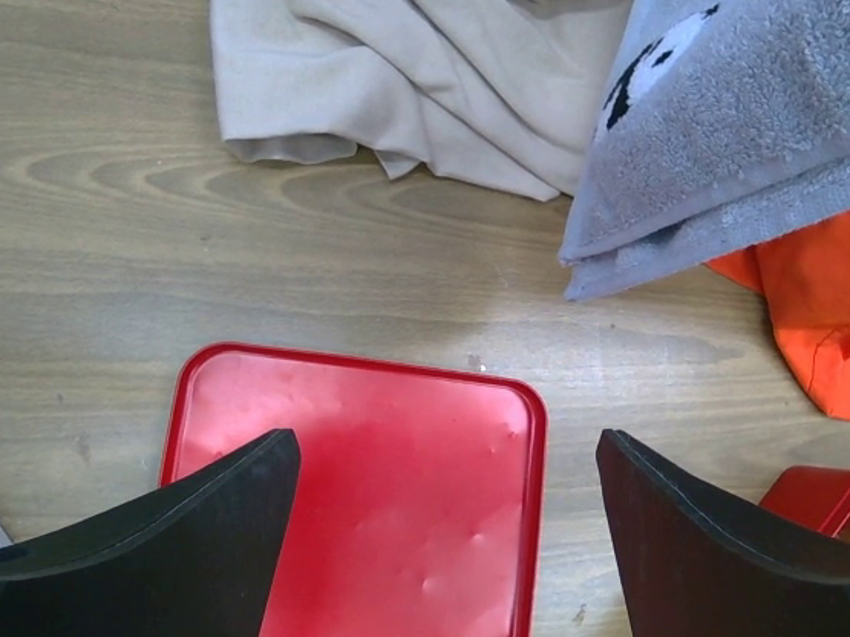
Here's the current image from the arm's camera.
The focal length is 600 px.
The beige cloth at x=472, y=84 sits 0.239 m from the gripper's fingertips.
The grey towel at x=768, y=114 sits 0.110 m from the gripper's fingertips.
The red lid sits 0.192 m from the gripper's fingertips.
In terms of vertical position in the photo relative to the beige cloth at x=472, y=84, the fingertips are further down.
